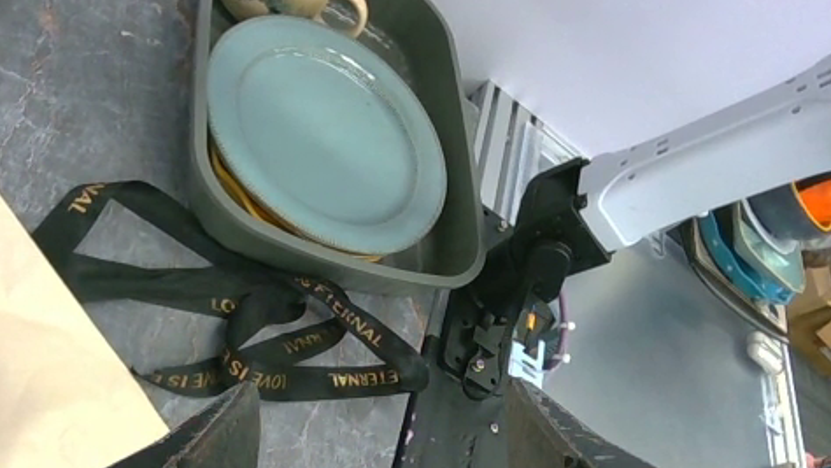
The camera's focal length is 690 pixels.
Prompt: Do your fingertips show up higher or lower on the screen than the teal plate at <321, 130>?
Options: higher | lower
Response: lower

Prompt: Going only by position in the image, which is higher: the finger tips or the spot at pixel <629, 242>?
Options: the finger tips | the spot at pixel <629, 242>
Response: the spot at pixel <629, 242>

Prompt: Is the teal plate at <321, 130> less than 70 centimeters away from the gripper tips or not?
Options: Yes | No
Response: Yes

